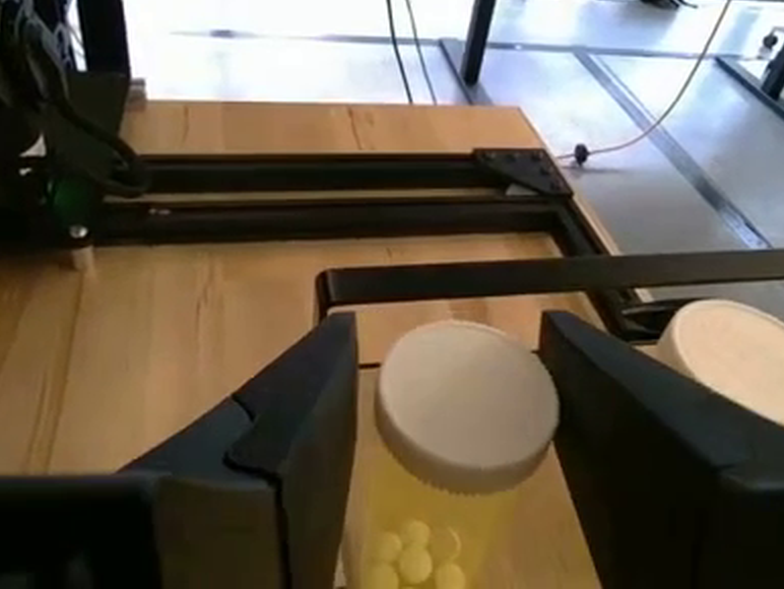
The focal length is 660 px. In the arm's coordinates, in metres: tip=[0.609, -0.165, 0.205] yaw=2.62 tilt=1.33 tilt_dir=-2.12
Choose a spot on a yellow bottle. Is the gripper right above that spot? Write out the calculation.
Yellow bottle: at (468, 407)
Where the gripper would land: (460, 335)
Offset right in the image ≈ -0.001 m
Offset up in the image ≈ -0.017 m
Image right, in the arm's axes = (cos(yaw), sin(yaw)) = (cos(2.62), sin(2.62)) = (-0.867, 0.498)
Image up, in the arm's axes = (-sin(yaw), cos(yaw)) = (-0.498, -0.867)
Move = offset right · image right + offset up · image up = -0.001 · (-0.867, 0.498) + (-0.017) · (-0.498, -0.867) = (0.009, 0.014) m
Goal = tip + move = (0.609, -0.165) + (0.009, 0.014) = (0.618, -0.151) m
Length of the move = √(0.009² + 0.014²) = 0.017 m
Lined up (within 0.02 m)? 0.017 < 0.02, so yes
